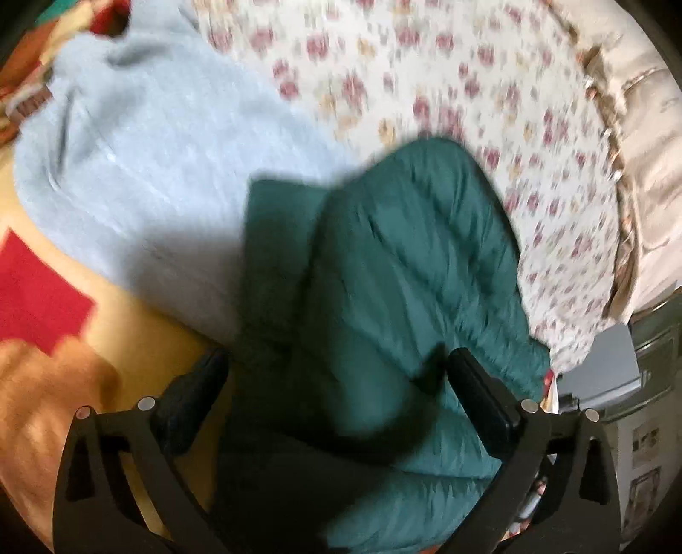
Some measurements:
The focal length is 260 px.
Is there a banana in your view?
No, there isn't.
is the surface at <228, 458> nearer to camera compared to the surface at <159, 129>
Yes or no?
Yes.
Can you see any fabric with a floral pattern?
Yes, I can.
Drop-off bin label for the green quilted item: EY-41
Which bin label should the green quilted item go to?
EY-41
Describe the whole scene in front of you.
A dark green quilted, puffy item lies between my two black gripper fingers, with a light grey-blue piece of fabric beside it. Behind them is a white fabric with small pink and yellow flowers, and on the left is a yellow-orange cloth with red patches. A shiny pale beige fabric is along the upper right, and part of the room shows at the right edge.
